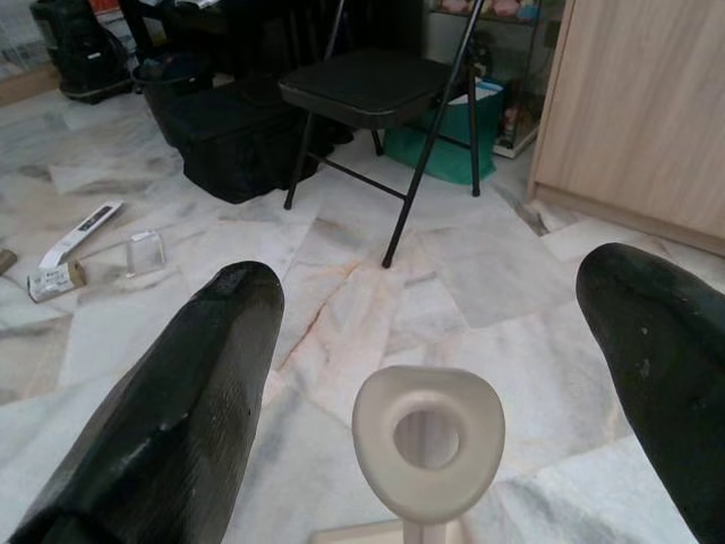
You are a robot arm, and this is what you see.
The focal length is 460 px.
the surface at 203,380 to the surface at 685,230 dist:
135.8 cm
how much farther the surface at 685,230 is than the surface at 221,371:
107.0 cm
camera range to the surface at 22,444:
90.4 cm
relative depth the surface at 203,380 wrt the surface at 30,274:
-120.6 cm
